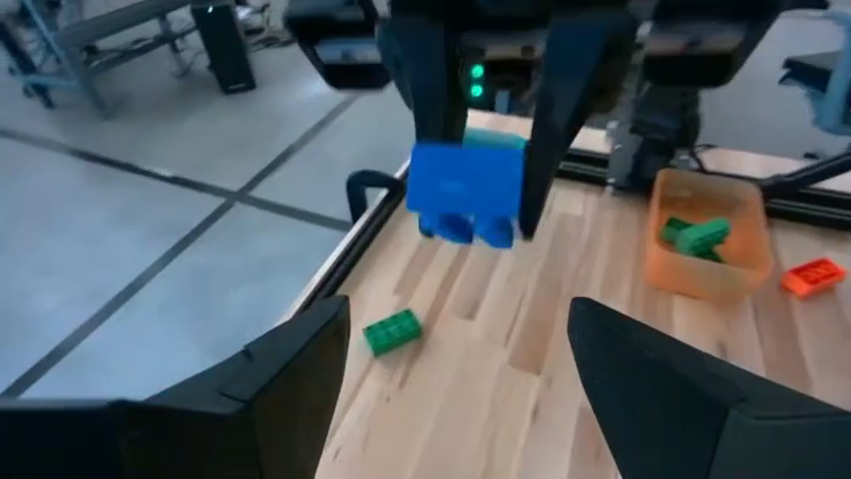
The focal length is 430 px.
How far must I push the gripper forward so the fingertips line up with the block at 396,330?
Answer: Approx. 34.3cm.
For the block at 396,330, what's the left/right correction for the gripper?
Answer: Left: 4.8cm.
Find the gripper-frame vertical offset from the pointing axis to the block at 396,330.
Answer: Down: 21.2cm.
